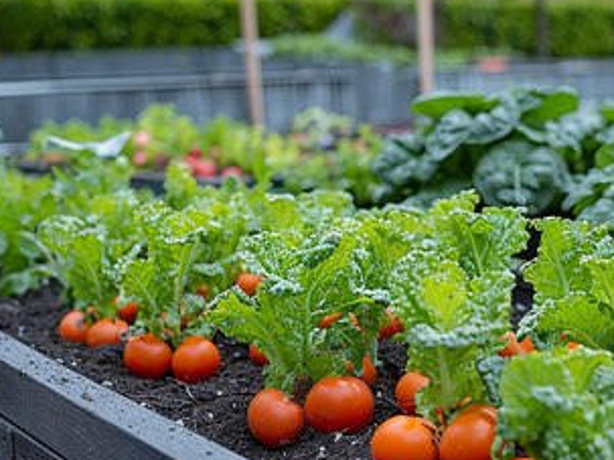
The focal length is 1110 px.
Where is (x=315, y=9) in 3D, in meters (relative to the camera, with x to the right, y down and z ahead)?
(0.14, -3.67, 18.40)

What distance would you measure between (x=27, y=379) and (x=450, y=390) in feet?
3.22

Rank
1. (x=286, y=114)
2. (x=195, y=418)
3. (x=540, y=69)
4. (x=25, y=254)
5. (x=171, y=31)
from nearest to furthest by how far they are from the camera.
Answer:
(x=195, y=418), (x=25, y=254), (x=286, y=114), (x=540, y=69), (x=171, y=31)

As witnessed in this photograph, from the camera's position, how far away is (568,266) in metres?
2.35

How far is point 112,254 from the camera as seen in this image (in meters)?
3.09

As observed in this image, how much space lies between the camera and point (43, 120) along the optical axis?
804 centimetres

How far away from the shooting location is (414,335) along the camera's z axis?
1.96 meters

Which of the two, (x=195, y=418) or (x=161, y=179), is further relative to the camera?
(x=161, y=179)

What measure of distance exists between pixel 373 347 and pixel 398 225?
11.2 inches

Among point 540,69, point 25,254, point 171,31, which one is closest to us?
point 25,254

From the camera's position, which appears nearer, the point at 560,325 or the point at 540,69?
the point at 560,325

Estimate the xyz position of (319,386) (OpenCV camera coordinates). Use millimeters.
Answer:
(26, 328, 2333)

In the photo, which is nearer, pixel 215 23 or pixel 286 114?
pixel 286 114

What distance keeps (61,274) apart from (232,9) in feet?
47.6

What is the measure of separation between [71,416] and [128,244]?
35.7 inches

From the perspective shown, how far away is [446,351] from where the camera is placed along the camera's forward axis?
2.02m

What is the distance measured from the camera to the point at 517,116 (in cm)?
392

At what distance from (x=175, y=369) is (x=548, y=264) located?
97 centimetres

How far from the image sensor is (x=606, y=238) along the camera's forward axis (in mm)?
2370

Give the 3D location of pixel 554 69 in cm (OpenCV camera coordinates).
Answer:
(317, -205, 1405)

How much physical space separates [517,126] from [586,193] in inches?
16.7

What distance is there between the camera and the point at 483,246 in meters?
2.55

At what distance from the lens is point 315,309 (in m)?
2.36
